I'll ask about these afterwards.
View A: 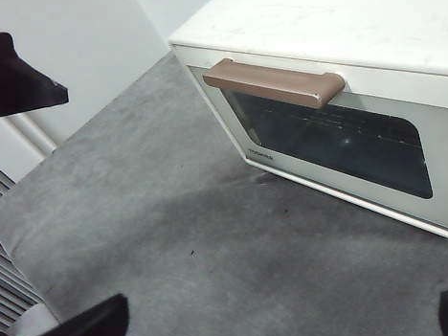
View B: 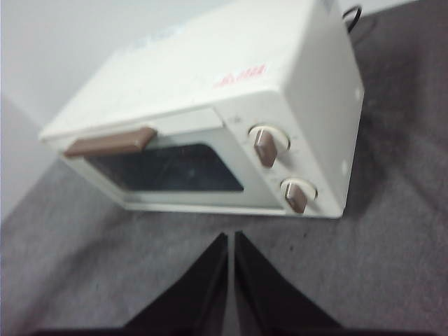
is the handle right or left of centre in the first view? Right
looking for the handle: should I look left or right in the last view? Left
